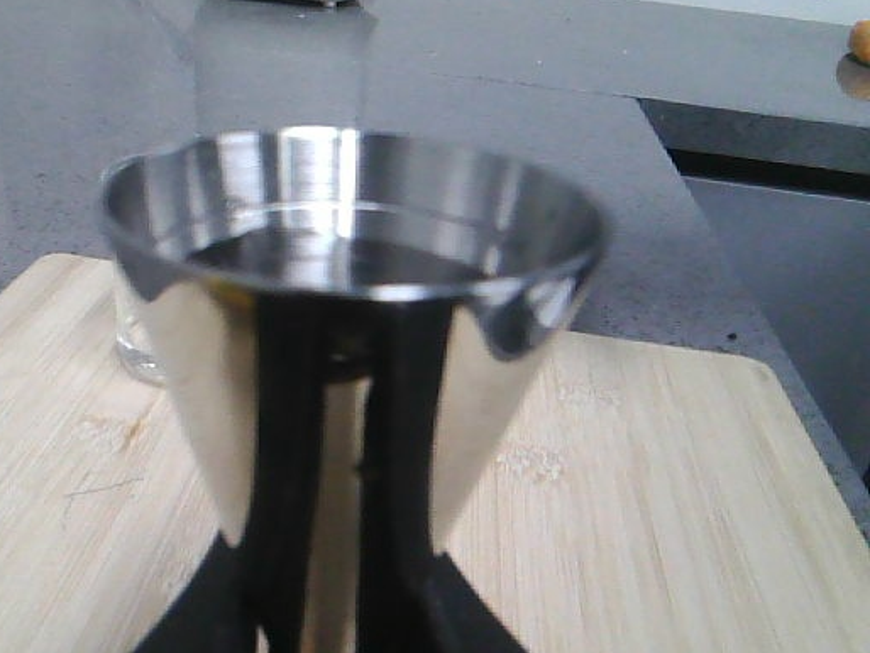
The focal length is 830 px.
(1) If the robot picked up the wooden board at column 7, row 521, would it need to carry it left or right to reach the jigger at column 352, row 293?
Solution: Right
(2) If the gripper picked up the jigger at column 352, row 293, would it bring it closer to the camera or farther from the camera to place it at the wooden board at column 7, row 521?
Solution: Farther
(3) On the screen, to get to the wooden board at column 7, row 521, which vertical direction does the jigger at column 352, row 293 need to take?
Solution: Down
